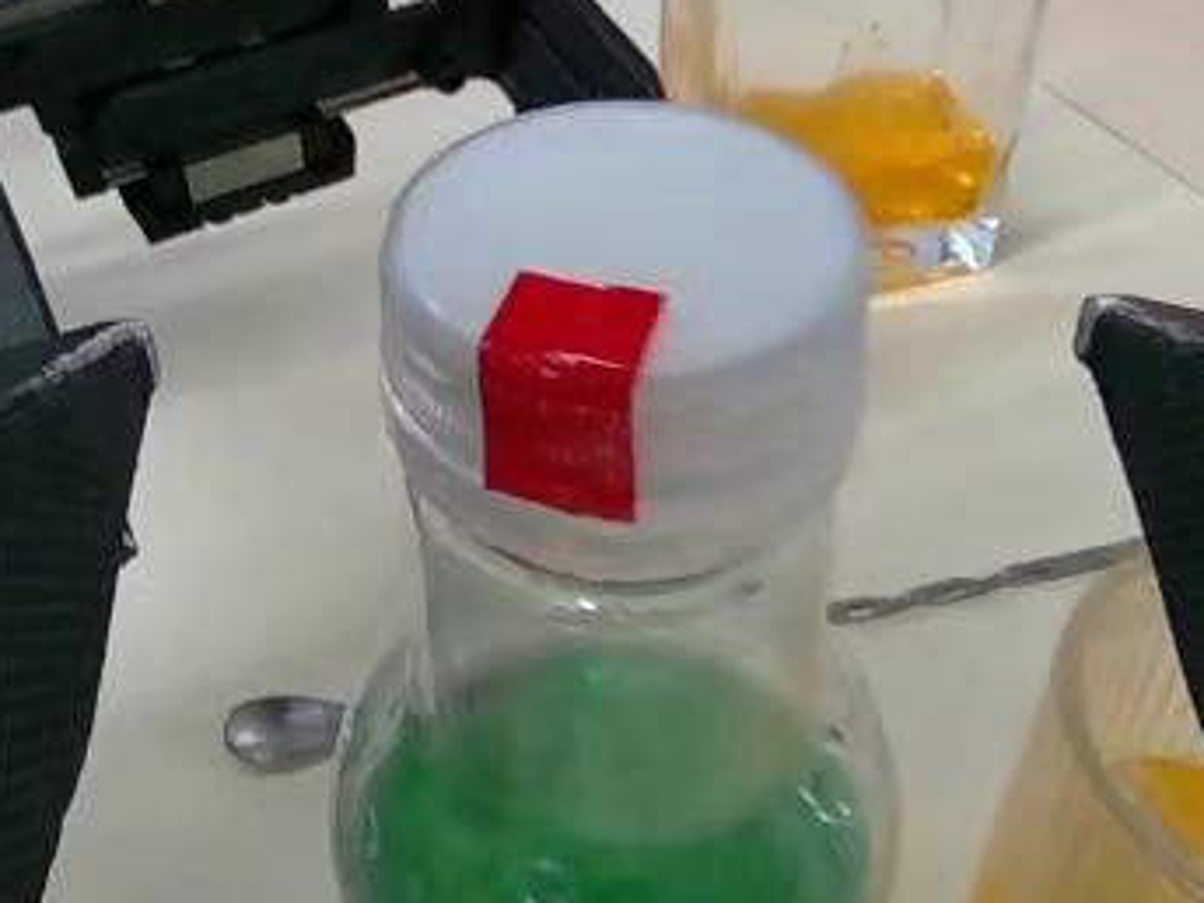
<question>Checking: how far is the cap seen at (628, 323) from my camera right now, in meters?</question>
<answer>0.093 meters, roughly.</answer>
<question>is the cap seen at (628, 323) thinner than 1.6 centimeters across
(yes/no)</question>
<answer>No.</answer>
